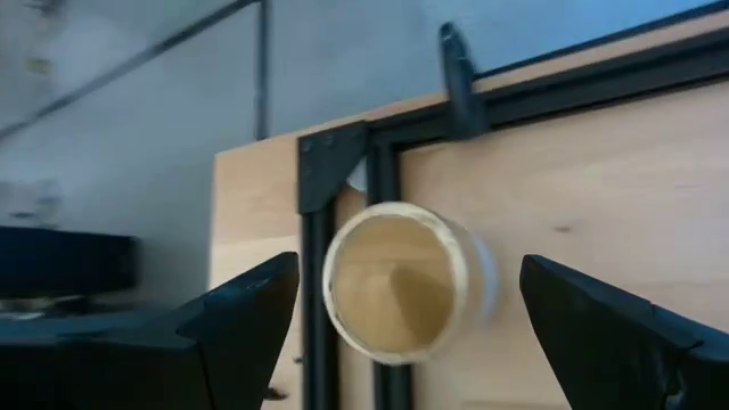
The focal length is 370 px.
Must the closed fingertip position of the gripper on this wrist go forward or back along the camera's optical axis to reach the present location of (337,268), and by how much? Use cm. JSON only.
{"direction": "forward", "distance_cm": 3.9}

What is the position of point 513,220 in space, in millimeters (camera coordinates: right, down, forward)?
(86, 7, 218)

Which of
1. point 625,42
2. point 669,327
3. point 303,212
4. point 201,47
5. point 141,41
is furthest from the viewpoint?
point 141,41

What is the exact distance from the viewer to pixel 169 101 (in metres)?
1.842

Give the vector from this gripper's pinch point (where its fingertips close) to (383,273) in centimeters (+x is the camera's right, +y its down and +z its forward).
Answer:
(-0.4, 0.6, 3.3)

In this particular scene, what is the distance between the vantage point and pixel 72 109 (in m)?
2.361

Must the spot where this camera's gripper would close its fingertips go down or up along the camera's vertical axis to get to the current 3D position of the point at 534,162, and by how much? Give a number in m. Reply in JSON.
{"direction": "up", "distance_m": 0.047}

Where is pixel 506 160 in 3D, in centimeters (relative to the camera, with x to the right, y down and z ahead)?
(8.5, -3.0, 22.5)

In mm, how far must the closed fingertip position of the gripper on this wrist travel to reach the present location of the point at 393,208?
36

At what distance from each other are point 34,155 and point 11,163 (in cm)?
36.0

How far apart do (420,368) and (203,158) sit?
5.405 feet

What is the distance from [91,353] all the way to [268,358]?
5.1cm

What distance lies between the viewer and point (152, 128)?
1888 millimetres

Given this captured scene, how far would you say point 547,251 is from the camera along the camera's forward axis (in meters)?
0.207

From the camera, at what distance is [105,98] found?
2.171 metres

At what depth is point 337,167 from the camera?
263mm

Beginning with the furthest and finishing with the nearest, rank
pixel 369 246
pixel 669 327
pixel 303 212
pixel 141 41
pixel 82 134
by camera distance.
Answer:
pixel 82 134 > pixel 141 41 > pixel 303 212 > pixel 369 246 > pixel 669 327

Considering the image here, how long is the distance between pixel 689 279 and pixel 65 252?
6.975ft

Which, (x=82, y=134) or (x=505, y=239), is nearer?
(x=505, y=239)

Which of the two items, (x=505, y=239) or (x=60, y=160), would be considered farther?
(x=60, y=160)

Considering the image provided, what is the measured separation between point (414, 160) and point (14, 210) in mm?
3408

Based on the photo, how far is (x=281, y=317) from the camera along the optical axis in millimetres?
95

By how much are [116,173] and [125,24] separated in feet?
3.072

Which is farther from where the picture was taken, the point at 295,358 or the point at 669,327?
the point at 295,358

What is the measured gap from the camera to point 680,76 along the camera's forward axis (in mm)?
181

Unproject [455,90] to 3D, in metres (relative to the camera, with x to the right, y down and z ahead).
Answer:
(0.051, -0.069, 0.215)

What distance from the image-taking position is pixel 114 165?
201.9 cm
